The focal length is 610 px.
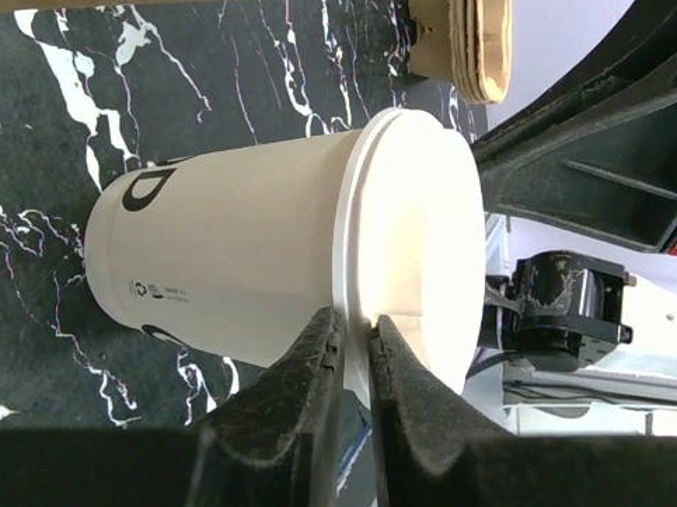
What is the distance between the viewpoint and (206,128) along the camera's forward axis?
26.0cm

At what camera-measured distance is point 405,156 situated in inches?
6.35

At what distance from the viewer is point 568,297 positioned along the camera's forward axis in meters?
0.438

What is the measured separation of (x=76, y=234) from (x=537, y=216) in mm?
159

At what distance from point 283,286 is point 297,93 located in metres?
0.190

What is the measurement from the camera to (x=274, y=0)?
0.985 ft

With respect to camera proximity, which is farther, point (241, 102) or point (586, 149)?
point (241, 102)

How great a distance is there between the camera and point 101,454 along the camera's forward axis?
3.3 cm

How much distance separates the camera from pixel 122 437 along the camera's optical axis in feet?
0.110

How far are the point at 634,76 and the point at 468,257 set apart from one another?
9.3cm

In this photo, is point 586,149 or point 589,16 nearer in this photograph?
point 586,149

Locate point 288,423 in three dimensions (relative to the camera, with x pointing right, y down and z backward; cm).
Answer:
(-0.6, 2.2, -7.8)

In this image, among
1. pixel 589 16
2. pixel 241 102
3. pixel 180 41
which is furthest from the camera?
pixel 589 16

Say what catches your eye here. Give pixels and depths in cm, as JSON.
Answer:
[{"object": "cream cup", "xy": [229, 259], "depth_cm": 16.9}]

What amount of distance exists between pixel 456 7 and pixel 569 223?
254 millimetres

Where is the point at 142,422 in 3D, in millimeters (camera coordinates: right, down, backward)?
(-74, 64, -234)

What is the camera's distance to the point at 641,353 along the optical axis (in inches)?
17.07

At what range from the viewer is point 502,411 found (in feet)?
2.682
